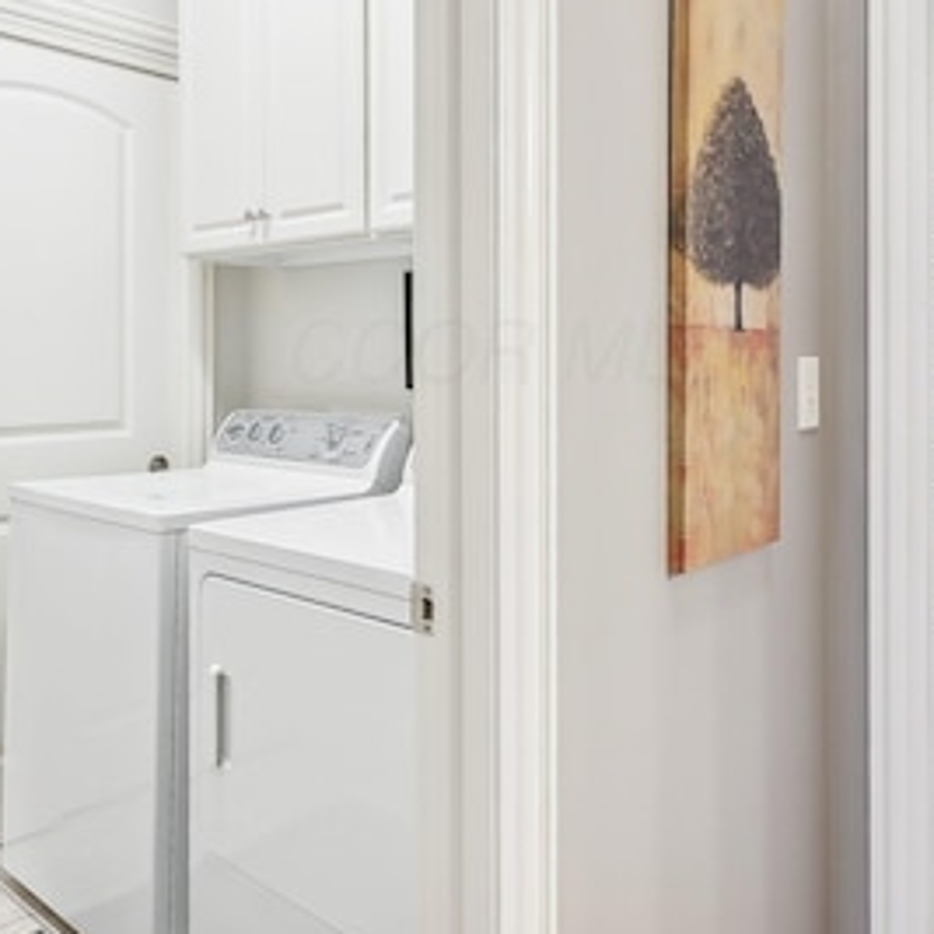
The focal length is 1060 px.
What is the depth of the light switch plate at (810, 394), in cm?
182.3
